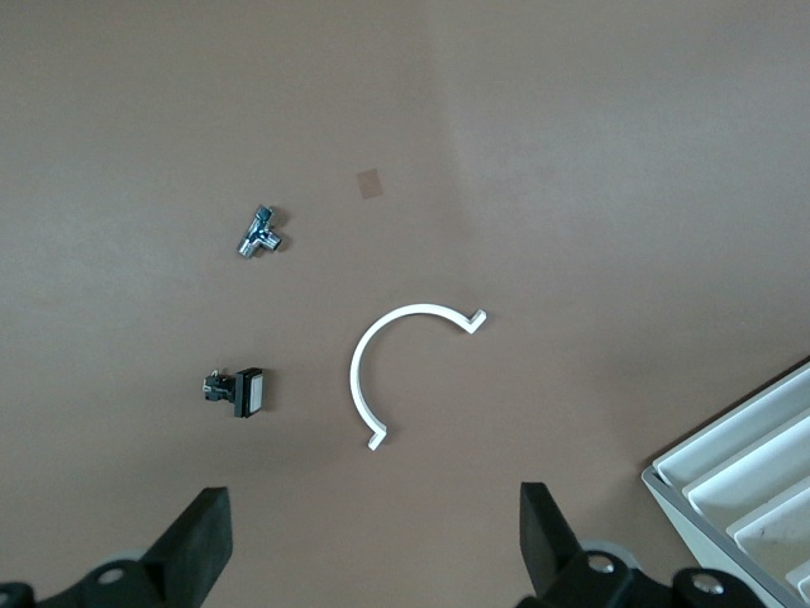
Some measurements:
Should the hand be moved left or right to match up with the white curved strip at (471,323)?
Right
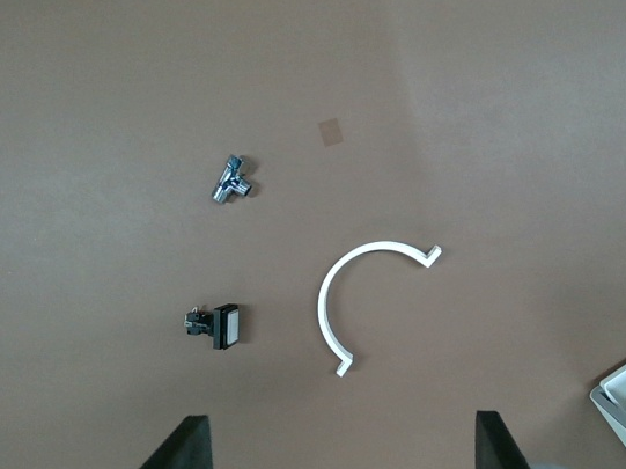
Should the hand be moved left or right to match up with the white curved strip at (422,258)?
Right
